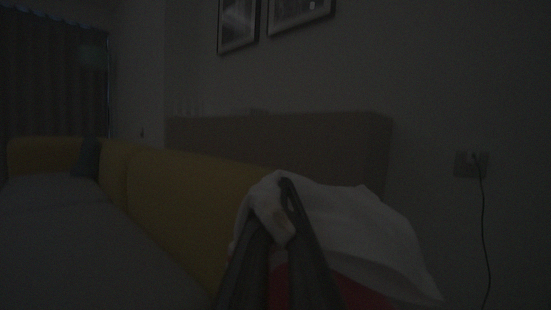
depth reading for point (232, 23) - 146.4 cm.
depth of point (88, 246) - 71.3 cm.
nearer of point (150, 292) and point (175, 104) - Point (150, 292).
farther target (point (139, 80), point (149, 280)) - Point (139, 80).
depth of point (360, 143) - 66.8 cm.
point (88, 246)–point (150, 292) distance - 37.5 cm.
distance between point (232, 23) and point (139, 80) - 113.4 cm.
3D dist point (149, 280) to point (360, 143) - 74.8 cm.
